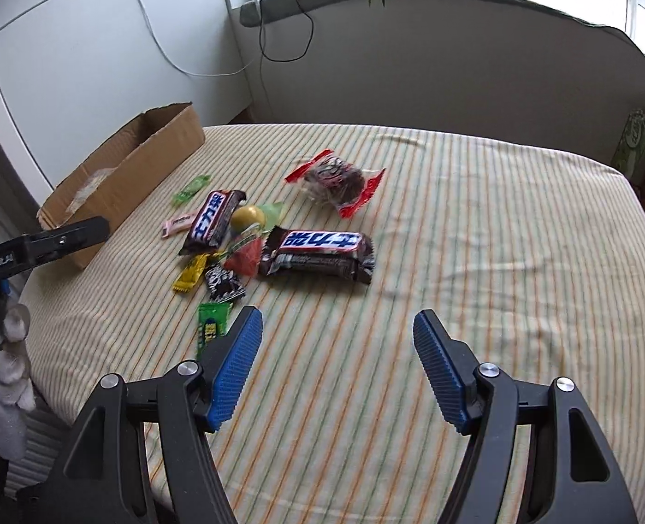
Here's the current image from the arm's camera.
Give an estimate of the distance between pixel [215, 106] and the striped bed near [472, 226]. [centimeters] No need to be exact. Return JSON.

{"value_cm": 71}

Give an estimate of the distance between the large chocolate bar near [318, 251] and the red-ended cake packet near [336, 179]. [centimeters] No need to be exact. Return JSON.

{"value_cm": 6}

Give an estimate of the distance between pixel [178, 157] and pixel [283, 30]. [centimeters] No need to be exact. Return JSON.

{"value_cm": 50}

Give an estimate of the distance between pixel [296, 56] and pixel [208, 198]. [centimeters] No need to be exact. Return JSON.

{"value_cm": 59}

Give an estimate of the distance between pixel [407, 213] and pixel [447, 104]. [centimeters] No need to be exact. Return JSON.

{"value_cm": 53}

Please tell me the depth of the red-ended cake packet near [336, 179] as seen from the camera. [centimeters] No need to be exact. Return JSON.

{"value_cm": 22}

